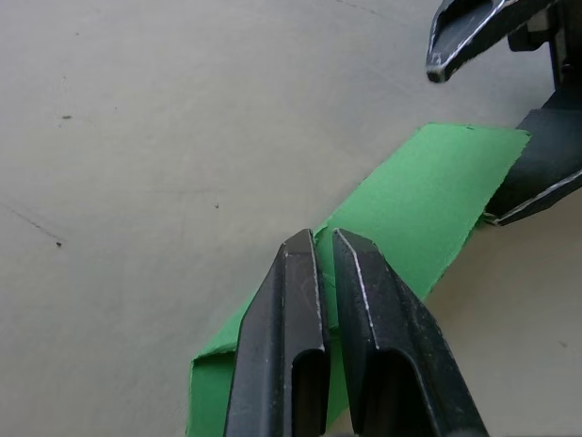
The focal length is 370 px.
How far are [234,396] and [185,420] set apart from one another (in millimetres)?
36

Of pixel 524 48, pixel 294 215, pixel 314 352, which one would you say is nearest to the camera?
pixel 314 352

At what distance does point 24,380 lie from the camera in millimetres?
84

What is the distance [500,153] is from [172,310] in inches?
4.31

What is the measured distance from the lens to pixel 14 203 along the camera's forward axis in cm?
10.4

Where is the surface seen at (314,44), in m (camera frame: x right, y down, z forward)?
(0.009, -0.072, 0.152)

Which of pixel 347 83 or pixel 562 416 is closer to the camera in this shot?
pixel 562 416

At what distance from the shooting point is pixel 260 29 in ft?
0.50

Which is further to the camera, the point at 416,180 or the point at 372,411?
the point at 416,180

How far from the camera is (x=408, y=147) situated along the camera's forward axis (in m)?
0.13

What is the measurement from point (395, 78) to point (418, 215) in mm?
70

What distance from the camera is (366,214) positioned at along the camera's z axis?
113 mm

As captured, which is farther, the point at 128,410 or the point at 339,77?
the point at 339,77

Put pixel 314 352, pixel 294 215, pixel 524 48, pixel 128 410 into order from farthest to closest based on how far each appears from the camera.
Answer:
pixel 524 48
pixel 294 215
pixel 128 410
pixel 314 352

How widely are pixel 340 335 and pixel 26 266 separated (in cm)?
8.3

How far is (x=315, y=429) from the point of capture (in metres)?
0.06

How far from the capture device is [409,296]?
7.0 centimetres

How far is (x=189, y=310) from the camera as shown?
9.6cm

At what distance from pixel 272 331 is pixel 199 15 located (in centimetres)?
14.1

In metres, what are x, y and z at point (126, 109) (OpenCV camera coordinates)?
(-0.056, -0.037, 0.125)

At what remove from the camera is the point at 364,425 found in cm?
6.6

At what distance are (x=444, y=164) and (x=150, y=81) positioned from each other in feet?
0.35

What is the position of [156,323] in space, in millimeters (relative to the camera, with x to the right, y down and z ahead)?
(-34, 27, 94)
